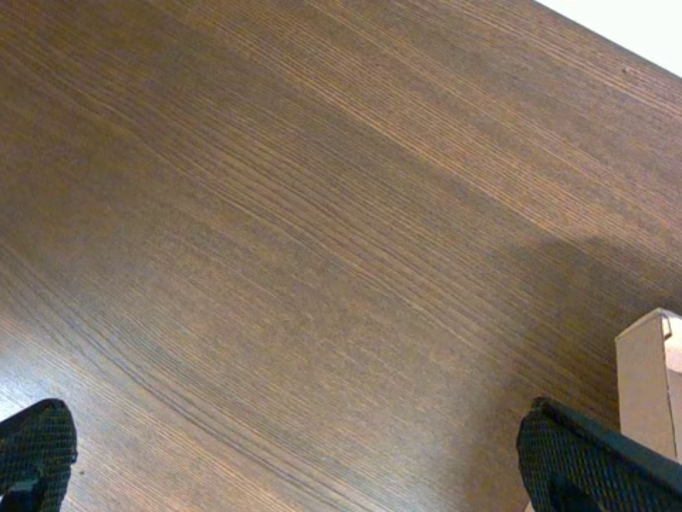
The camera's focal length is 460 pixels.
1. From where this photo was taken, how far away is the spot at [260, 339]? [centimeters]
35.5 cm.
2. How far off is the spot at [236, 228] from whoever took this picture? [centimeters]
35.9 cm.
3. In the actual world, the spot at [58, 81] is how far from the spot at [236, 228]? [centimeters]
19.4 cm.
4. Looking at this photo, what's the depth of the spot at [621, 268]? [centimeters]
36.0 cm.
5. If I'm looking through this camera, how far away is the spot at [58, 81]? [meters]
0.363 m.
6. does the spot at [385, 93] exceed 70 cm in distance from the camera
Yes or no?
No.
